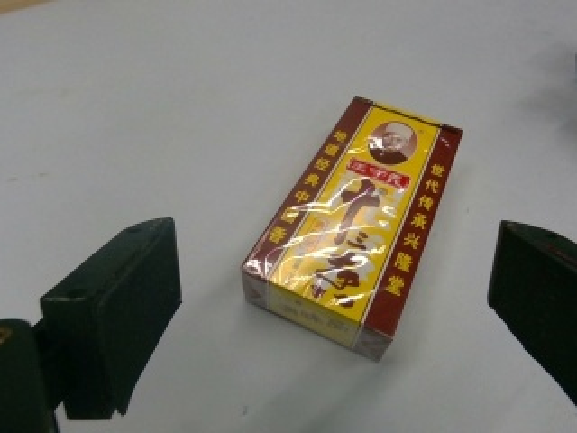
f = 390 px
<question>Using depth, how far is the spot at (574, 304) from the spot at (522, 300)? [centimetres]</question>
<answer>Approx. 1.3cm</answer>
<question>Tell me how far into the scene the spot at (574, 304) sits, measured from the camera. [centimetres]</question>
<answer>Approx. 6.9cm</answer>
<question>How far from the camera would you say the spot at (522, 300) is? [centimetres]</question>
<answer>Approx. 8.1cm</answer>
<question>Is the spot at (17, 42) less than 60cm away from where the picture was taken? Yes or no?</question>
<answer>Yes</answer>
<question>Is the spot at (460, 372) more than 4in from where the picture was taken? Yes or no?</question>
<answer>Yes</answer>
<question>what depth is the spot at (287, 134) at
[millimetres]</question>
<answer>Approx. 222mm</answer>
